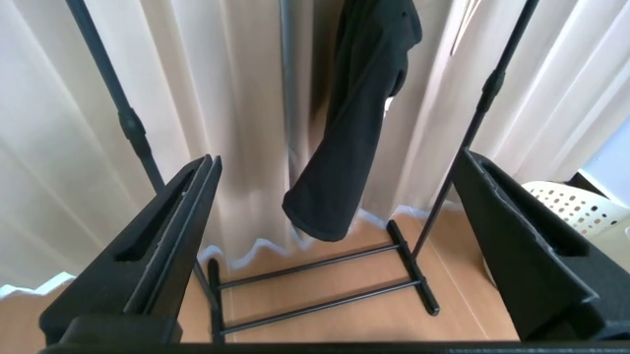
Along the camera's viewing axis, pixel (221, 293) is 122 cm out.
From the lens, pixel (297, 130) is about 93 cm away.
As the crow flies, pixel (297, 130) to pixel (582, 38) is 90 cm.
